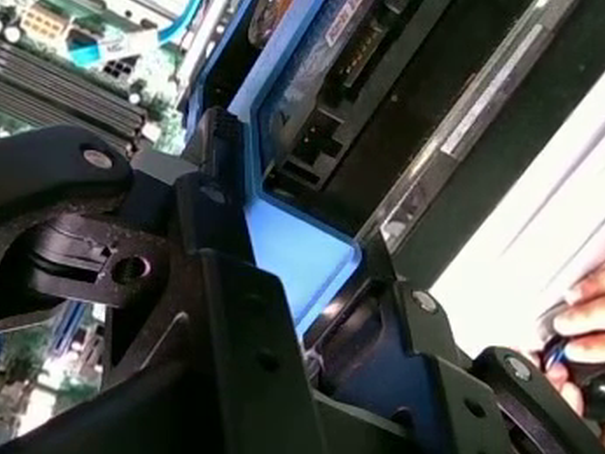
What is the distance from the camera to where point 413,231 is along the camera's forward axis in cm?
22.5

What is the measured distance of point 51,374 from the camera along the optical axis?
0.445 meters

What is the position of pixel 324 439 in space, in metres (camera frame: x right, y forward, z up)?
(0.002, 0.076, -0.023)

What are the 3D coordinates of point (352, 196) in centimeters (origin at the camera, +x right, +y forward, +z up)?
(1.0, 14.2, 0.6)

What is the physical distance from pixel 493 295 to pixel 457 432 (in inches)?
15.11

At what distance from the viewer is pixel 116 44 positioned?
11.57 inches

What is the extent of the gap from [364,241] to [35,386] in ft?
1.228

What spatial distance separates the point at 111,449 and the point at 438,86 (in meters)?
0.093

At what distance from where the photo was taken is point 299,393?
81mm

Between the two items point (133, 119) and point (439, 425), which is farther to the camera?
point (133, 119)

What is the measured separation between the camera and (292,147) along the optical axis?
13.8 cm

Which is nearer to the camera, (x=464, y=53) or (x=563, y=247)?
(x=464, y=53)

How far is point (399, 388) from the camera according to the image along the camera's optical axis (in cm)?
10.8

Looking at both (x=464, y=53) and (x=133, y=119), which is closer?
(x=464, y=53)

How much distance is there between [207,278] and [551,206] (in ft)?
1.235

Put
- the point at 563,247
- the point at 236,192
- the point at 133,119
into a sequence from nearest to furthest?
the point at 236,192 → the point at 133,119 → the point at 563,247

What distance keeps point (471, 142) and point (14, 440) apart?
173 mm

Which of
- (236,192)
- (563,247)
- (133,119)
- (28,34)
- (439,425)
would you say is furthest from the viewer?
(563,247)

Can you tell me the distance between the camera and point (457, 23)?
0.419ft

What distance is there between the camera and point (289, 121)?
143mm

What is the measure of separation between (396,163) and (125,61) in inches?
9.53

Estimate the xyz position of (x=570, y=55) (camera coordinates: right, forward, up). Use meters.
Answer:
(0.074, 0.200, 0.048)

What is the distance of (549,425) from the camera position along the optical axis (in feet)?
0.374
